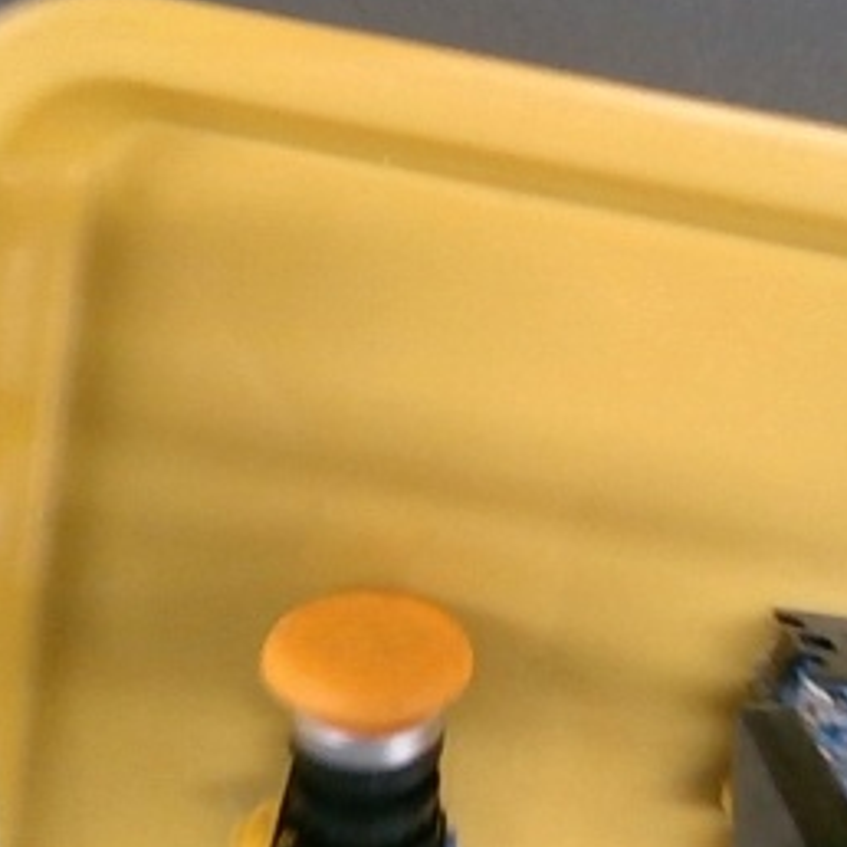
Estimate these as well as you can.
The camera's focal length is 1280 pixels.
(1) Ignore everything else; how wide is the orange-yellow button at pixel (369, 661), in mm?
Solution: About 38 millimetres across.
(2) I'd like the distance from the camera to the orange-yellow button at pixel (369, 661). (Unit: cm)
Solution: It's 23.3 centimetres away.
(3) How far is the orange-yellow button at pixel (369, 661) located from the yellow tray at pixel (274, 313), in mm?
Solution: Roughly 67 millimetres.
